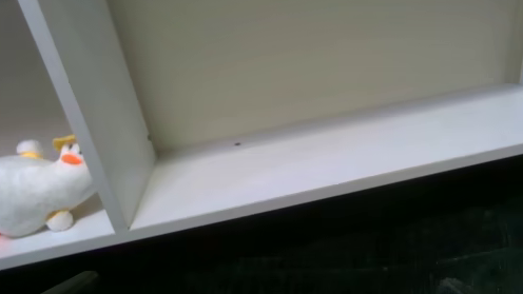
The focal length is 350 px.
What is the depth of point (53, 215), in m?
0.324
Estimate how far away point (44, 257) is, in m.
0.310
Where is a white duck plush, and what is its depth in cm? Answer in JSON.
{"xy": [28, 188], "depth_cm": 30.8}
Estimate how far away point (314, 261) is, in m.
0.357
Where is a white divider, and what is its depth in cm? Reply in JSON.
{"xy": [63, 6], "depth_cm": 27.0}
